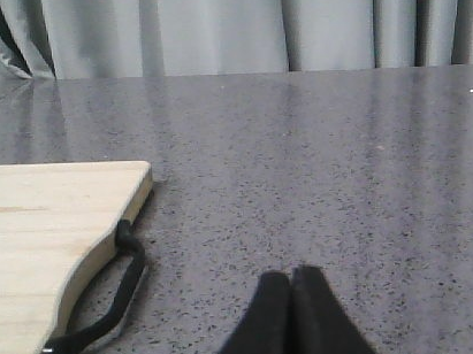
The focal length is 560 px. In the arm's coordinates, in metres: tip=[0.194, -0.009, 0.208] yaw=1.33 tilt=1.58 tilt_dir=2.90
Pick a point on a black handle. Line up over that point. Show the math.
Black handle: at (60, 349)
Going straight down, the gripper lands: below the picture
Gap right in the picture ≈ -0.101 m
Gap up in the picture ≈ 0.092 m
Picture right, in the arm's axes = (cos(yaw), sin(yaw)) = (cos(1.33), sin(1.33)) = (0.238, 0.971)
Picture up, in the arm's axes = (-sin(yaw), cos(yaw)) = (-0.971, 0.238)
Move = gap right × picture right + gap up × picture up = -0.101 × (0.238, 0.971) + 0.092 × (-0.971, 0.238) = (-0.113, -0.076) m
Target = tip + move = (0.194, -0.009) + (-0.113, -0.076) = (0.081, -0.085) m
Length of the move = √((-0.113)² + (-0.076)²) = 0.136 m
Already lined up (within 0.02 m)? 0.136 ≥ 0.02, so no
